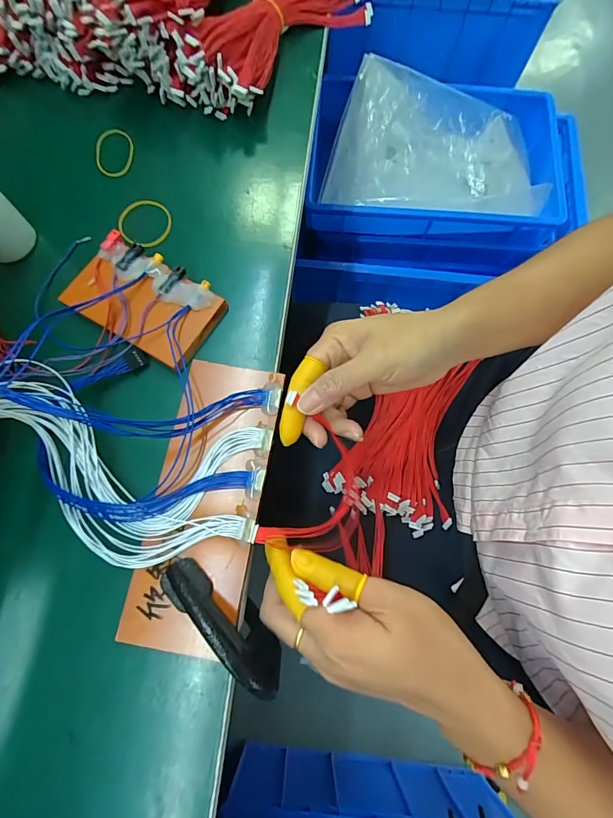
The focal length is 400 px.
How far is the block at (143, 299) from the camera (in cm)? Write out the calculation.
Edges: (87, 264), (208, 336)
Real size ~ 11.3 cm
Size in pixels = sqrt((208 - 87)**2 + (336 - 264)**2) = 141 px
Depth = focal length * real size / size in pixels = 400 * 11.3 / 141 = 32.1 cm
